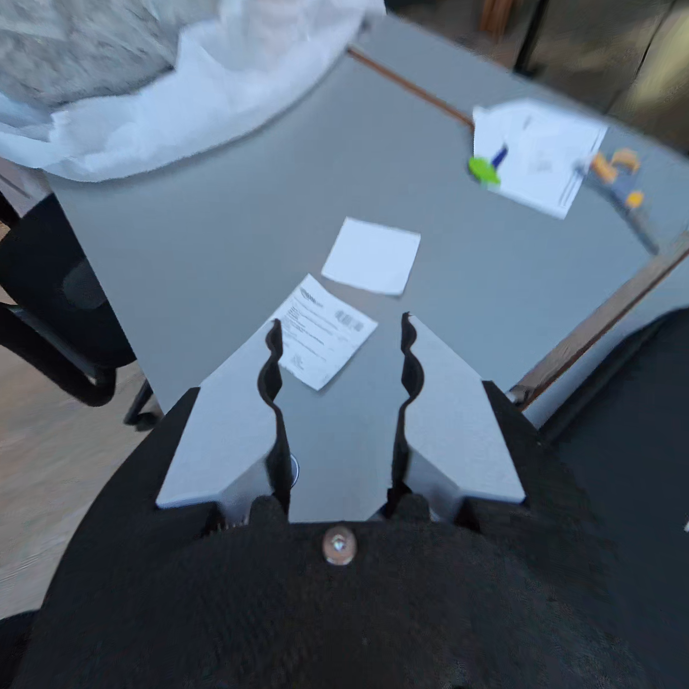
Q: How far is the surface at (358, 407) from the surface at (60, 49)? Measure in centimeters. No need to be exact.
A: 65 cm.
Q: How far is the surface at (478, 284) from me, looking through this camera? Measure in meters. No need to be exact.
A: 0.34 m.
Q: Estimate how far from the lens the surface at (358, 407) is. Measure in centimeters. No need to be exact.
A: 28 cm.
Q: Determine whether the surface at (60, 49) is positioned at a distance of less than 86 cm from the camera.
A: Yes.
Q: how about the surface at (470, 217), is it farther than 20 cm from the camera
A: Yes.
